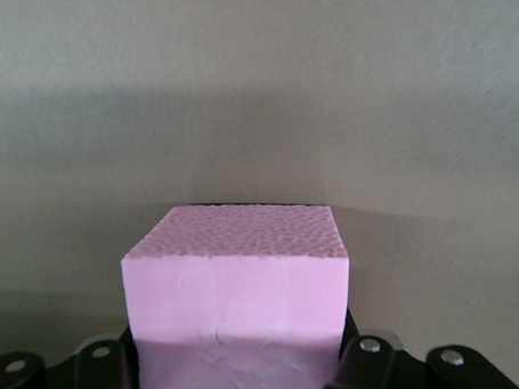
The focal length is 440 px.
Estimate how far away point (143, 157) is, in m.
0.178
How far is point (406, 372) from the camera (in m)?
0.108
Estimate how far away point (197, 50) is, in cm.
17.0
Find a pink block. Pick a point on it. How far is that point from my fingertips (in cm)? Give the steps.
Where the fingertips would meet: pixel (247, 305), depth ≈ 16.4 cm
Pink block: pixel (236, 288), depth ≈ 11.2 cm
Ahead = object depth - fingertip depth = 11.2 - 16.4 = -5.2 cm
Right of the fingertips ≈ 0.1 cm
Down from the fingertips ≈ -2.3 cm
Distance = sqrt(ahead^2 + right^2 + down^2) = sqrt((-5.2)^2 + 0.1^2 + (-2.3)^2) = 5.7 cm
